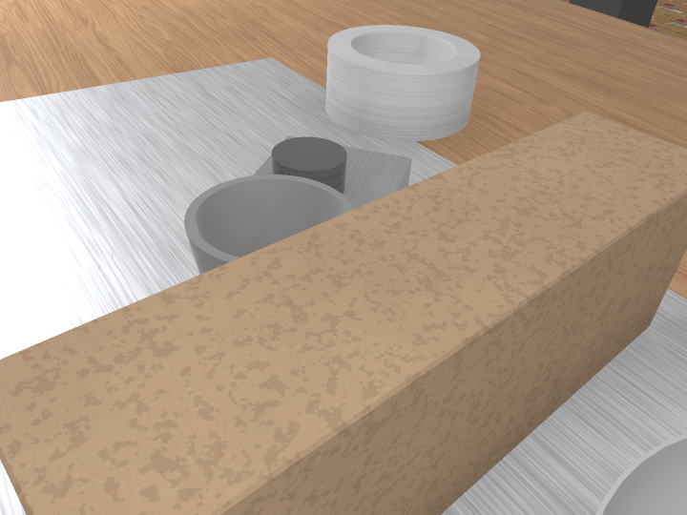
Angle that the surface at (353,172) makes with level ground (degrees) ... 0
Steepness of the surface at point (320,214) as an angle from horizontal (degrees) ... 81
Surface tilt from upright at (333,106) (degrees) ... 0
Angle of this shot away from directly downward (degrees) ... 54
